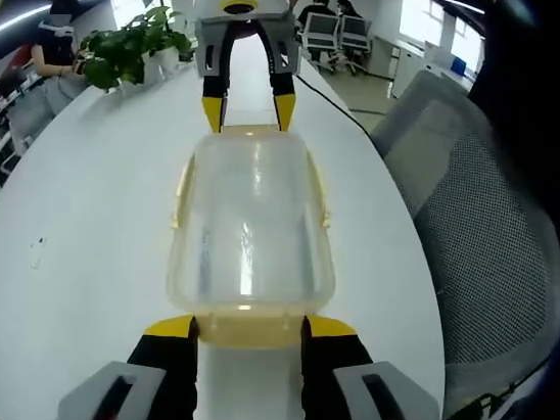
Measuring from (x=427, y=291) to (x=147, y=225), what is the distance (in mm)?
344

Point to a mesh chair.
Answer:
(480, 224)

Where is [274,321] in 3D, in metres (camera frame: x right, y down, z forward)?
(-0.002, 0.061, 0.107)

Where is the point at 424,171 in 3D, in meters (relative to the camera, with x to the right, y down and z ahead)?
(0.228, -0.061, 0.282)

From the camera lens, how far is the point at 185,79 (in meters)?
0.531

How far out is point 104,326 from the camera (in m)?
0.151

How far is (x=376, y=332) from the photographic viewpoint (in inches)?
6.75

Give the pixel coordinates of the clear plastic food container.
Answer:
(249,224)

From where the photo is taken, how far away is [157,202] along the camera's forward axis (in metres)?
0.252

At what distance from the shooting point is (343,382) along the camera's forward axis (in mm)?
51

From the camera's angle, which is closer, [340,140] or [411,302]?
[411,302]

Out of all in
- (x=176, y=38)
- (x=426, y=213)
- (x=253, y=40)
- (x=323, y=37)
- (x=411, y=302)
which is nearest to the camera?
(x=411, y=302)

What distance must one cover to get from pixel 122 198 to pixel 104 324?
0.590ft

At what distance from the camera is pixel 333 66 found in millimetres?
2894

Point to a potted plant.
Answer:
(128,49)

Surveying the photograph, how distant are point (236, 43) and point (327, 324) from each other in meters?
1.236

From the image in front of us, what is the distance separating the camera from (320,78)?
0.534m

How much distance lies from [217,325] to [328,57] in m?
3.773

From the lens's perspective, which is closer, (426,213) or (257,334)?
(257,334)

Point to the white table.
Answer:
(72, 274)

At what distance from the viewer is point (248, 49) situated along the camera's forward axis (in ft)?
2.478
